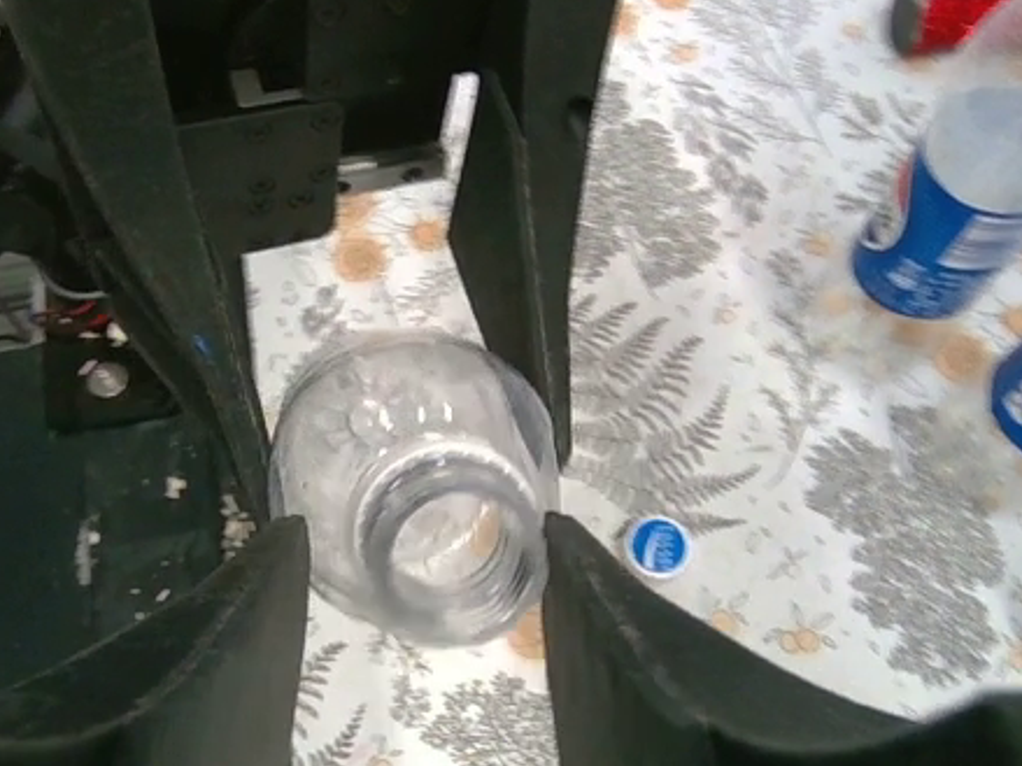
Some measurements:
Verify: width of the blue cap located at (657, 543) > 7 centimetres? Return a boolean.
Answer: False
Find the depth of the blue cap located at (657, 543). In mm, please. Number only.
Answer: 405
